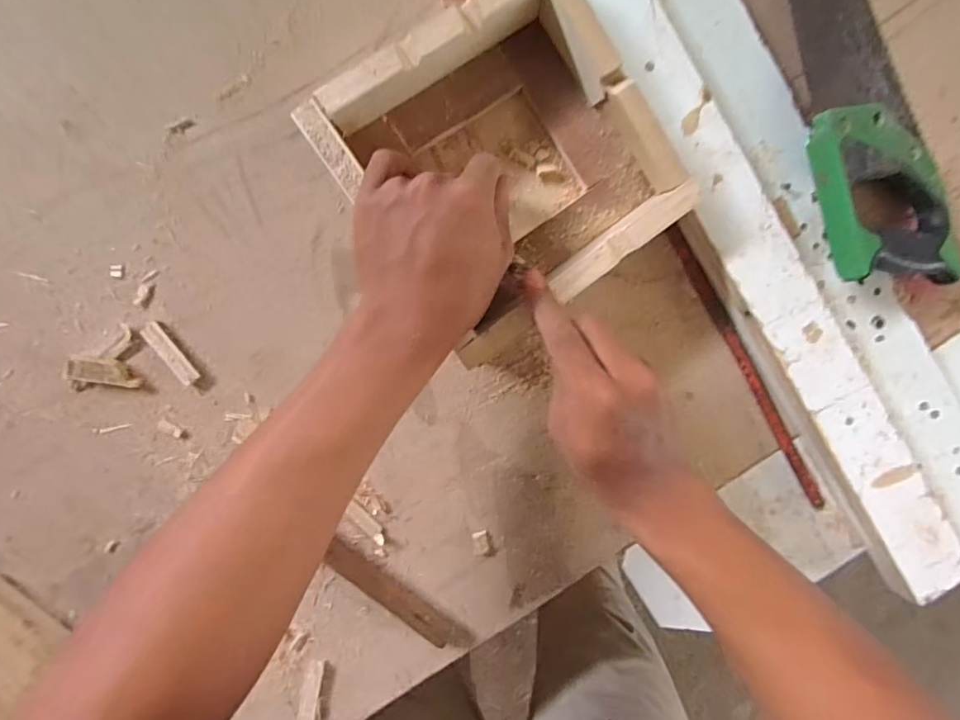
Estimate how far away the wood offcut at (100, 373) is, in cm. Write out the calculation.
Opposite edges: (65, 373), (143, 378)
Physical size: about 5.8 cm
Size in the image = sqrt((143 - 65)^2 + (378 - 373)^2) = 78 px
Focal length: about 520 px
Distance from the camera = focal length * physical size / size in the image = 520 * 5.8 / 78 = 38.7 cm
